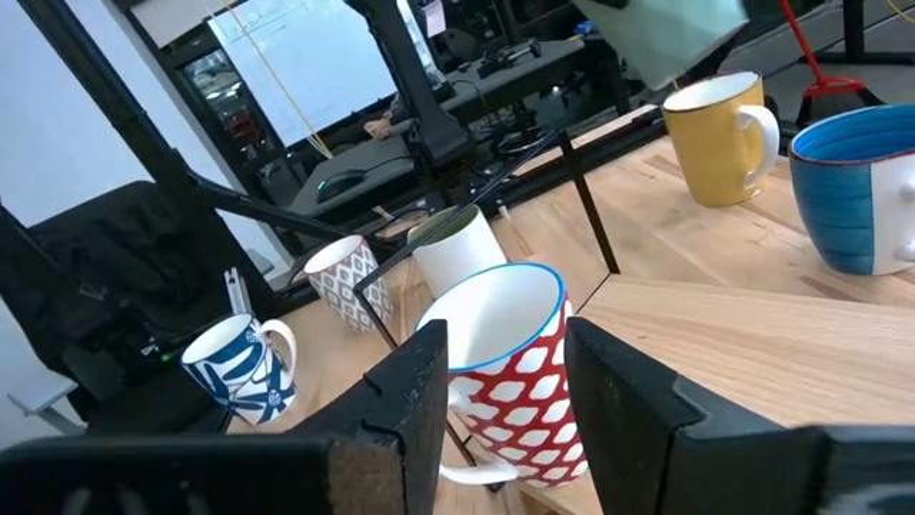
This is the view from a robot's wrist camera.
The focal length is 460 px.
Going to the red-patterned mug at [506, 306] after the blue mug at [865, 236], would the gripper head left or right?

left

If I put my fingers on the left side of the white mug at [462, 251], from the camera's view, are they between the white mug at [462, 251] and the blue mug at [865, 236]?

no

